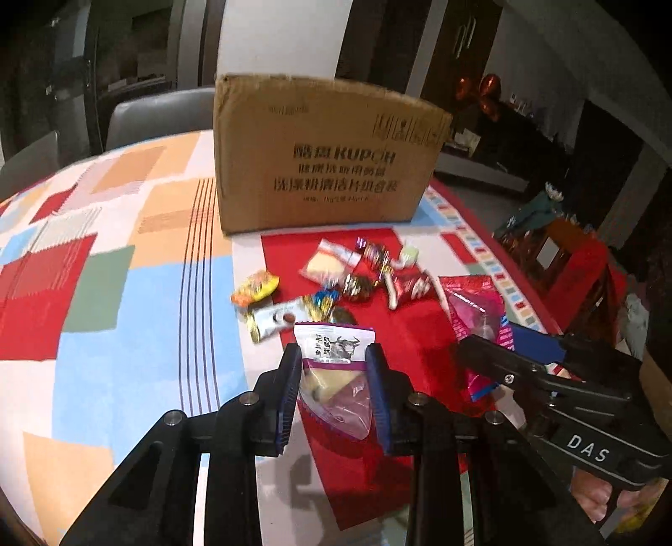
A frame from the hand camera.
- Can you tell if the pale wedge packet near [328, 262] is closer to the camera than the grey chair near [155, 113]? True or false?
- true
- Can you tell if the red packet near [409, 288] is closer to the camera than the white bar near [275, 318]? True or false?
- false
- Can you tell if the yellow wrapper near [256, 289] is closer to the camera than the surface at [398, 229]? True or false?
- true
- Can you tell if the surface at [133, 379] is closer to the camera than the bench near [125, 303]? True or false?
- true
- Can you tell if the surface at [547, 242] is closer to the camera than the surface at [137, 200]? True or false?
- false
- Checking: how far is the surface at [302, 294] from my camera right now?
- 21.7 centimetres
